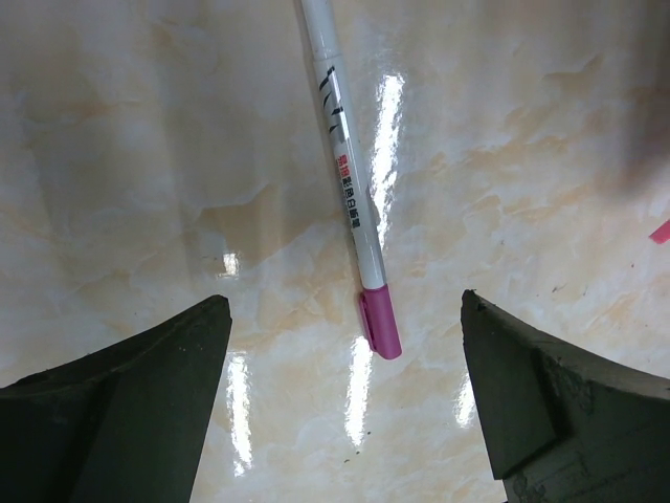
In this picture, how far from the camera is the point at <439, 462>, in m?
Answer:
About 0.270 metres
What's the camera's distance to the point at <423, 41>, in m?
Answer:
About 0.147 metres
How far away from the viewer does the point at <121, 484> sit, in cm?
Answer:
About 8.0 centimetres
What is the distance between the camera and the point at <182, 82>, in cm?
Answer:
About 13.1 centimetres
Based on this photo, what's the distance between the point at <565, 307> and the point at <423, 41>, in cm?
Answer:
About 17.3 centimetres
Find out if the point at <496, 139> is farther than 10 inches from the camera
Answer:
No
